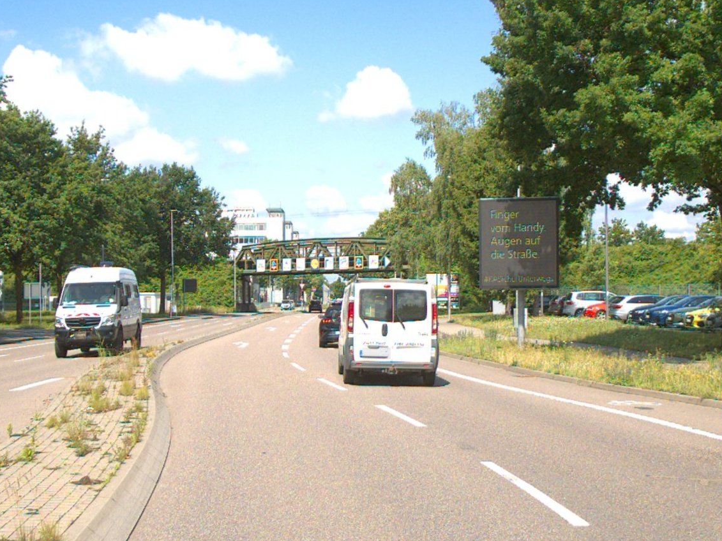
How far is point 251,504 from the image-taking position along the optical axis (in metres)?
7.88

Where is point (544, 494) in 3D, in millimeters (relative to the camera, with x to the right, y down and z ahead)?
(1512, 1767, 8512)

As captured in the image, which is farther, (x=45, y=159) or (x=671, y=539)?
(x=45, y=159)

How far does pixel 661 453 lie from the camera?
11085 mm

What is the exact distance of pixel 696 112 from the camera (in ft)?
80.8

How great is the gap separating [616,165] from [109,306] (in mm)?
15981

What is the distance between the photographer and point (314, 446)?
11.2m

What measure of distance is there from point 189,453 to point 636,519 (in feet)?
16.0

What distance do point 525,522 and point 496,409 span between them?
847 cm

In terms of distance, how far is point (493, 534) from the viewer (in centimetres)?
687

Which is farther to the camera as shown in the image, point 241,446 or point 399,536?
point 241,446

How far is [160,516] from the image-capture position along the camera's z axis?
739cm

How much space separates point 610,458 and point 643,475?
1.12 m

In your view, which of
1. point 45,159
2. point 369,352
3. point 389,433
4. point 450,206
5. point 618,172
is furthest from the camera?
point 45,159

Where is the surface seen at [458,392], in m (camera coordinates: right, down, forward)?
(1.80, 2.16, 19.09)

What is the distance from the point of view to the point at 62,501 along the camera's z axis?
7006 millimetres

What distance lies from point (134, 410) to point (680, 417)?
7.76m

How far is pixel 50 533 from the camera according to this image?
5.65m

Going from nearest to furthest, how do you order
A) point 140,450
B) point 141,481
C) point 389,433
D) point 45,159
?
point 141,481 < point 140,450 < point 389,433 < point 45,159

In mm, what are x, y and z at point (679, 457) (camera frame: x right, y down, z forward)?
(3317, 1853, 10789)

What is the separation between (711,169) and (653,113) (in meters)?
5.01

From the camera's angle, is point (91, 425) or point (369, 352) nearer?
point (91, 425)

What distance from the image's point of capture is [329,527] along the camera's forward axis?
7087 millimetres
